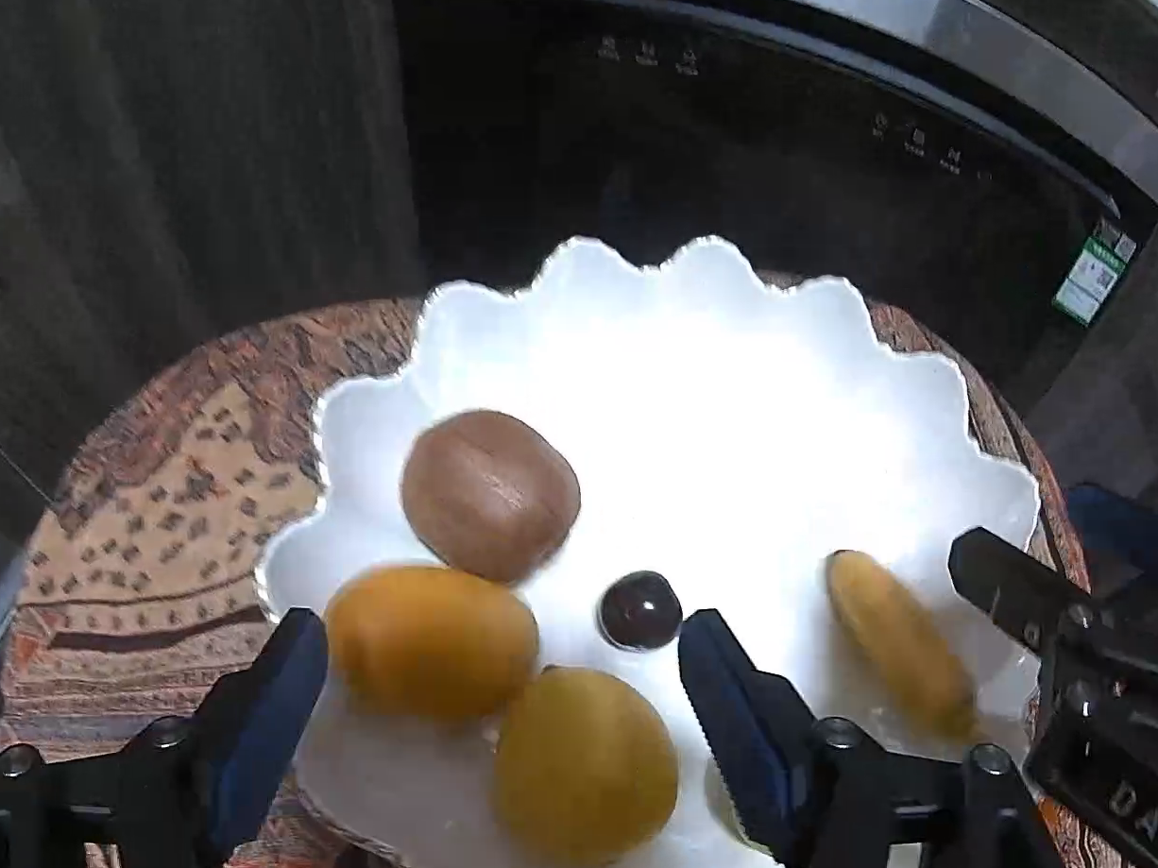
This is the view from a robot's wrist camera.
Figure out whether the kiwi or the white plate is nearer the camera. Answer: the kiwi
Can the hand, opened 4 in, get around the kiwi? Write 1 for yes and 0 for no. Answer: 1
